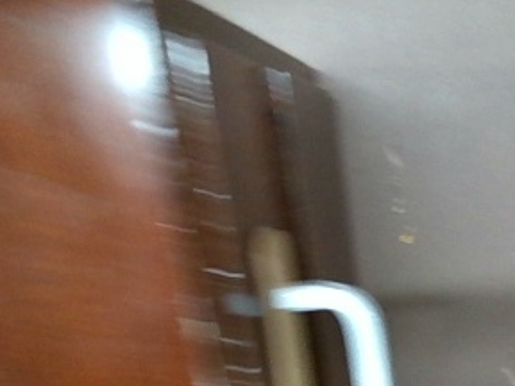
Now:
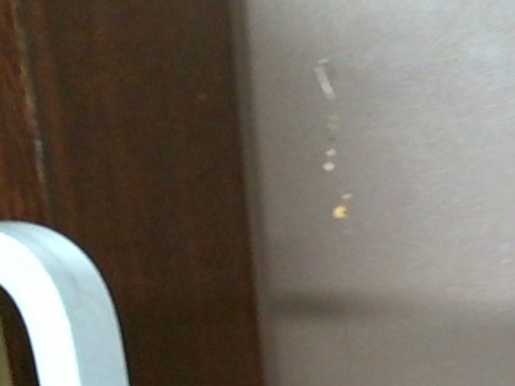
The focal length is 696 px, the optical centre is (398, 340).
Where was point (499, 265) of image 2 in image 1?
[512, 264]
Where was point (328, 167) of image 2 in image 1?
[396, 210]
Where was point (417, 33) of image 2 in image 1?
[450, 123]
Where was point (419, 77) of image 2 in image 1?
[453, 150]
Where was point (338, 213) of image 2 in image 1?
[406, 240]
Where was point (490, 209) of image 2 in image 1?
[504, 230]
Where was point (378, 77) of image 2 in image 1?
[426, 152]
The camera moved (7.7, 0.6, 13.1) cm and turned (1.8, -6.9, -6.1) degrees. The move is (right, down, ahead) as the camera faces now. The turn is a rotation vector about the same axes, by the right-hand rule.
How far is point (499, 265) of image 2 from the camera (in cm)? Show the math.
Match in image 1: (512, 264)
Lens distortion: small
Without the rotation = (512, 264) rotated by (-1.8, 6.9, 6.1) degrees = (606, 302)
Shift in x = 606 - 499 = 107 px
Pixels from centre = 606 - 398 = 208 px
Depth = (focal length * move right - pixels from centre * move ahead) / shift = (696 * 7.7 - 208 * 13.1) / 107 = (5359.2 - 2724.8) / 107 = 2634.4 / 107 = 24.6 cm
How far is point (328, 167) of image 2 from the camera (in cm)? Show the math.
Match in image 1: (396, 210)
Lens distortion: small
Without the rotation = (396, 210) rotated by (-1.8, 6.9, 6.1) degrees = (493, 237)
Shift in x = 493 - 328 = 165 px
Pixels from centre = 493 - 398 = 95 px
Depth = (focal length * move right - pixels from centre * move ahead) / shift = (696 * 7.7 - 95 * 13.1) / 165 = (5359.2 - 1244.5) / 165 = 4114.7 / 165 = 24.9 cm
